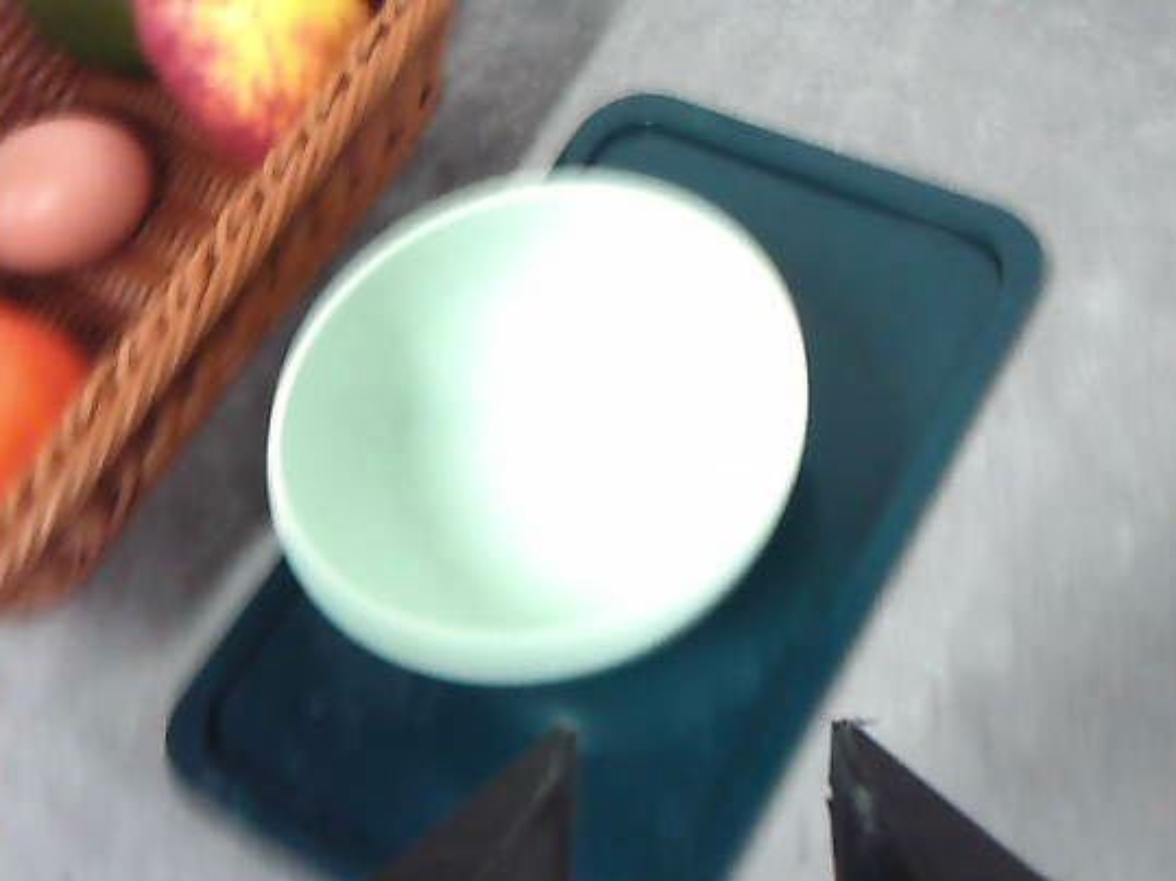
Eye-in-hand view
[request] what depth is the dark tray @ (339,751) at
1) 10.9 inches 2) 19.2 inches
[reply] 1)
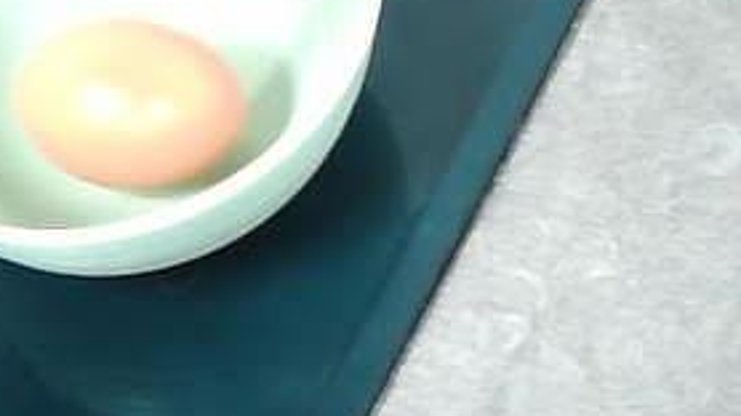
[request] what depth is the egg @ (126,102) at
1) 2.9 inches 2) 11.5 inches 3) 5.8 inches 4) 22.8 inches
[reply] 2)
